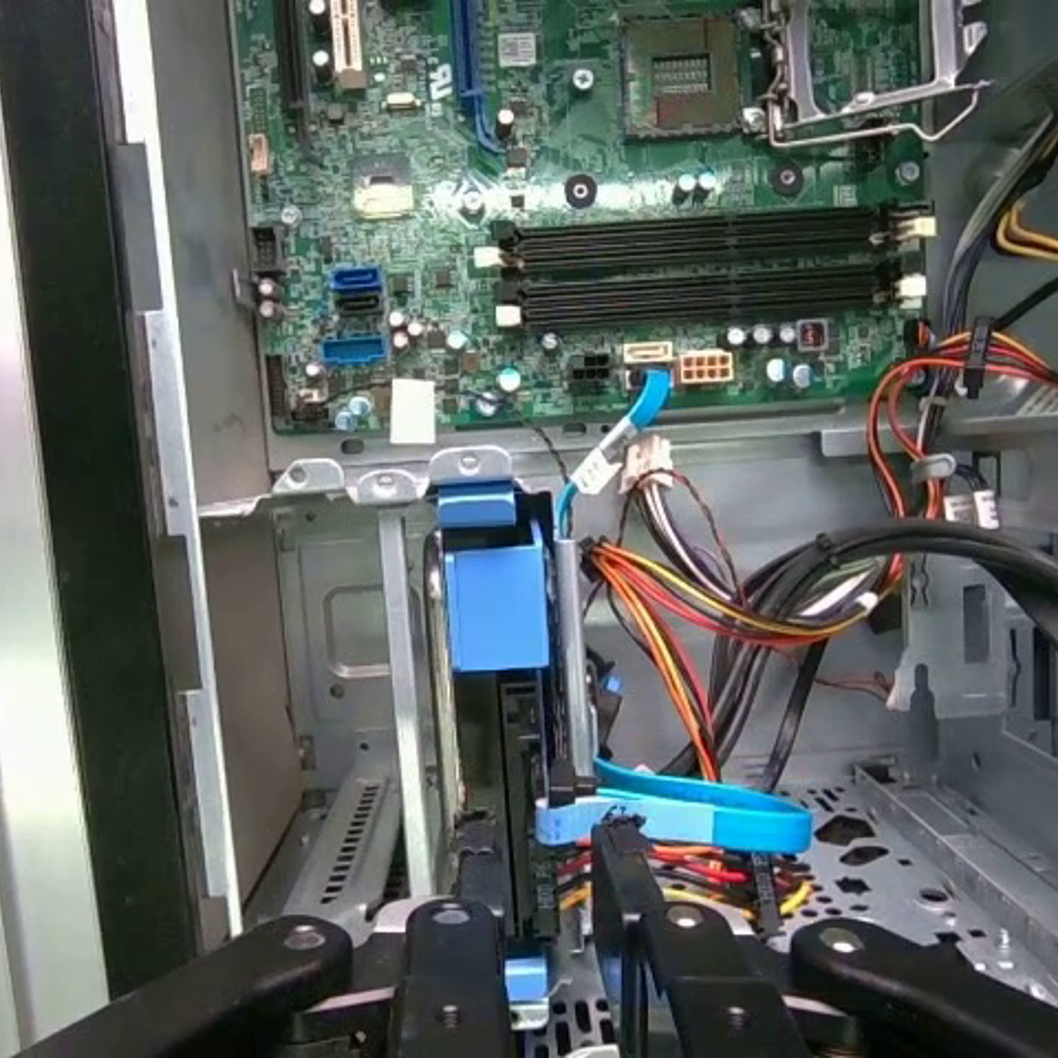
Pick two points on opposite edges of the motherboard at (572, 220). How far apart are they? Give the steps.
Real size ≈ 24.2 cm
Edge pixels: (250, 220), (929, 220)
Size in the image = 929 - 250 = 679 px
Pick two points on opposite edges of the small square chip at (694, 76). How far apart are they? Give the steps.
Real size ≈ 4.1 cm
Edge pixels: (625, 80), (737, 75)
Size in the image = sqrt((737 - 625)^2 + (80 - 75)^2) = 112 px
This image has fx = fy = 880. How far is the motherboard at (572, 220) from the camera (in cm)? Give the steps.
Distance = focal length * real size / size in the image = 880 * 24.2 / 679 = 31.4 cm
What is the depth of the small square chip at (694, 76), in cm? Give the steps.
Distance = focal length * real size / size in the image = 880 * 4.1 / 112 = 32.2 cm
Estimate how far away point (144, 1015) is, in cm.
9.0
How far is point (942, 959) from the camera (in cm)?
10.2
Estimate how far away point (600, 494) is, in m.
0.335
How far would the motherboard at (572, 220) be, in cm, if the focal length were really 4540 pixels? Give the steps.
Distance = focal length * real size / size in the image = 4540 * 24.2 / 679 = 161.8 cm
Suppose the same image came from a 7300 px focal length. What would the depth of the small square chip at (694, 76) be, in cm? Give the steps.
Distance = focal length * real size / size in the image = 7300 * 4.1 / 112 = 267.2 cm
